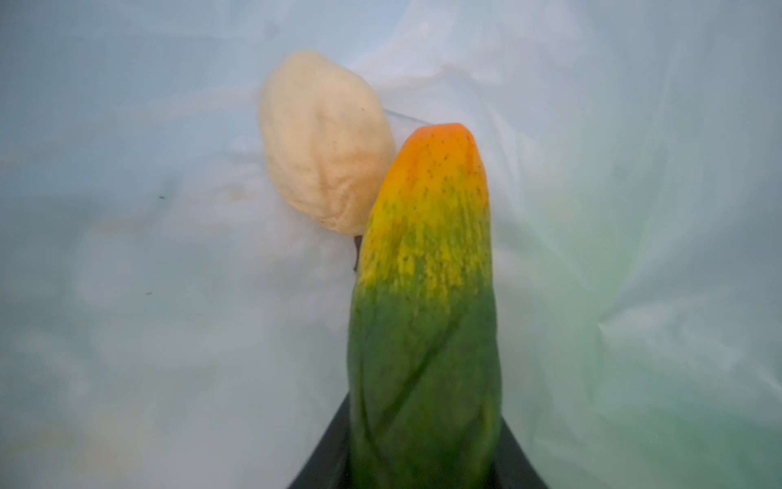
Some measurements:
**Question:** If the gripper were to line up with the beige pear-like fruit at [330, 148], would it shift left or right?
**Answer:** left

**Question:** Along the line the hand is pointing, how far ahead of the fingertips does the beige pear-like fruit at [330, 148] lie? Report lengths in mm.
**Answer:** 63

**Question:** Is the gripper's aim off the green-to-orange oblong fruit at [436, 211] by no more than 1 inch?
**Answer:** No

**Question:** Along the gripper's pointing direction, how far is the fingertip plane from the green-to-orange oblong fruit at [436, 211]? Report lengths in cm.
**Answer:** 0.5

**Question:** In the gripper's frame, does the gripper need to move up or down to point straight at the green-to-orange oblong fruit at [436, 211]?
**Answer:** up

